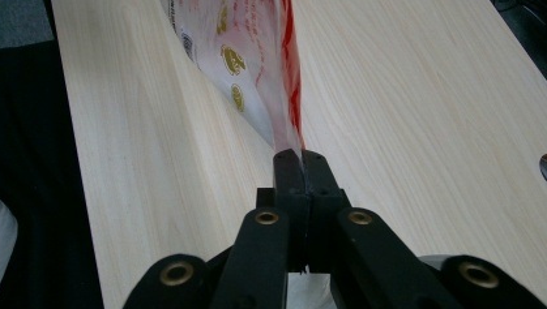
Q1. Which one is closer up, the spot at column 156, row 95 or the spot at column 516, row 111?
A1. spot at column 156, row 95

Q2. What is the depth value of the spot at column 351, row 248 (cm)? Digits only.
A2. 6.4

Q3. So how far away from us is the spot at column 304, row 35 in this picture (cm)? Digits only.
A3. 35.4

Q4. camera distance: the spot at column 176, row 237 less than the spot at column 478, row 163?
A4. yep

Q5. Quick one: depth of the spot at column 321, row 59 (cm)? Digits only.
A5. 34.6

